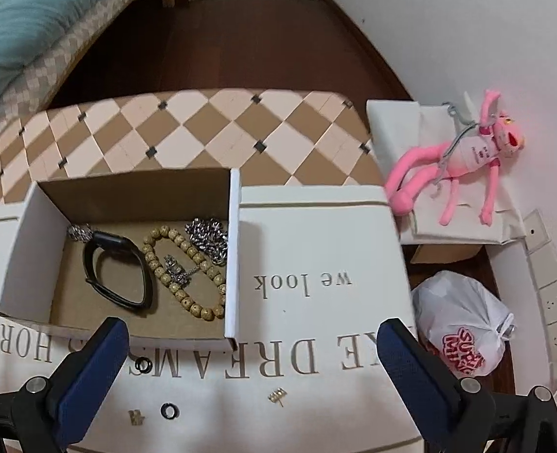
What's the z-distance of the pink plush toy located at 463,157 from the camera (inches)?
Maybe 24.4 inches.
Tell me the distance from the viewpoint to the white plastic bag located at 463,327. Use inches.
That's 20.7 inches.
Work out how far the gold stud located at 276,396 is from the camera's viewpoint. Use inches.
Estimated at 7.9 inches.
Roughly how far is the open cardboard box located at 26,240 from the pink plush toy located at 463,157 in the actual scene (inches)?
Around 31.9 inches.
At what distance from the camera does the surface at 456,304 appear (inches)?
About 22.9 inches.
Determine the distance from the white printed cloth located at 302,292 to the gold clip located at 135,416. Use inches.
Just about 6.7 inches.
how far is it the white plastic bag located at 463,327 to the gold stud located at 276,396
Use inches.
Around 20.5 inches.
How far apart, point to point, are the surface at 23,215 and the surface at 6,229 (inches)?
roughly 5.0 inches
